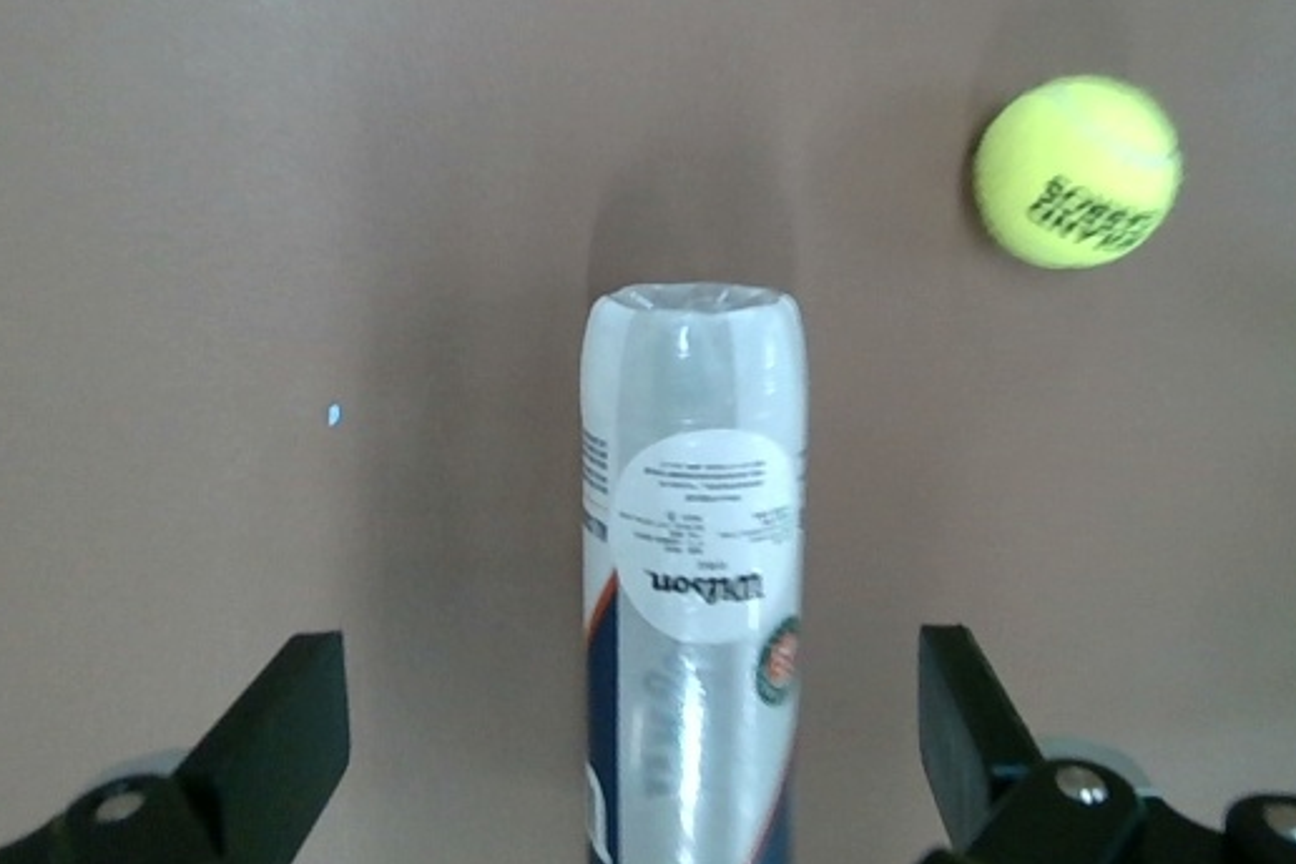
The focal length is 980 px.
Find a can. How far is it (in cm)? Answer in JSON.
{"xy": [694, 367], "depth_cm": 29.4}
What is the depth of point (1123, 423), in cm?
41.7
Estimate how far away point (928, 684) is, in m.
0.142
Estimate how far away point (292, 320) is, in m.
0.322
